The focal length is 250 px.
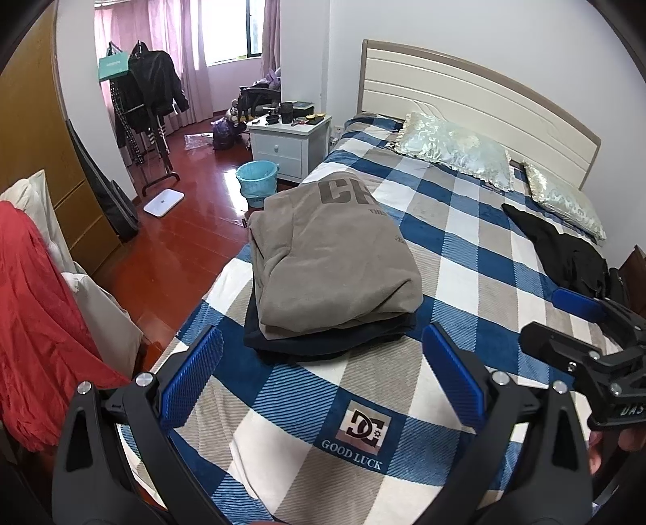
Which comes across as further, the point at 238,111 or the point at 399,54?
the point at 238,111

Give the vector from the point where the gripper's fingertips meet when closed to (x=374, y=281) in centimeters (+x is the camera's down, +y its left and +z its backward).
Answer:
(-0.5, -7.4, -20.7)

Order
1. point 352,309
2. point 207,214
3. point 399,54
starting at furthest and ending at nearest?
point 207,214 > point 399,54 > point 352,309

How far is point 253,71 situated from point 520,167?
3.334 meters

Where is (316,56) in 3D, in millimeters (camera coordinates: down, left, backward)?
(-1407, 37, -1284)

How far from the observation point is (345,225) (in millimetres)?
402

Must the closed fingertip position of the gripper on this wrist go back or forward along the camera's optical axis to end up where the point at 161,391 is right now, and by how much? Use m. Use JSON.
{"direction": "back", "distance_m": 0.067}

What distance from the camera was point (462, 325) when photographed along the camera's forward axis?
561 millimetres

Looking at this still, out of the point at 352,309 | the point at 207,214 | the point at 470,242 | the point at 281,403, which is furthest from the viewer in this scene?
the point at 207,214

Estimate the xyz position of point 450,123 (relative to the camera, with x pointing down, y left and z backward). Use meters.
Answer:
(-0.845, -0.799, -1.213)

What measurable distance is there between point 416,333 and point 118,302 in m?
1.515

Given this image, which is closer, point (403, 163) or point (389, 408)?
point (389, 408)

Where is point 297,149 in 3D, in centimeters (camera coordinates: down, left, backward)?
(-72.3, 16.2, -150.5)

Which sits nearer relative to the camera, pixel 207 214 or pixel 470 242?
pixel 470 242

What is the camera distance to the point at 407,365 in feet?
1.612

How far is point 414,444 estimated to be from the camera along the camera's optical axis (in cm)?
37.2

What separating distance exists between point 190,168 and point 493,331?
253.9cm

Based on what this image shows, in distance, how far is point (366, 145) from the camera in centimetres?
118.2

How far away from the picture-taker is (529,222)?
2.574 feet

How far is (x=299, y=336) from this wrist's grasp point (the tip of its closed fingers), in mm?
264

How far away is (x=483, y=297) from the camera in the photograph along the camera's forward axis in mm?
623

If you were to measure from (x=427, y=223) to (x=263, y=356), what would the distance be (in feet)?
2.294

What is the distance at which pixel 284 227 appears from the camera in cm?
41.9

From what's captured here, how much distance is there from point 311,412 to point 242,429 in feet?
0.465

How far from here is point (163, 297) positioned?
1141 millimetres

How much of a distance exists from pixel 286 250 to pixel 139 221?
1803mm

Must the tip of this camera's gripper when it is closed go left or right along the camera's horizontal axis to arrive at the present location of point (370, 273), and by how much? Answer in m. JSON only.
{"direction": "right", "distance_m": 0.068}
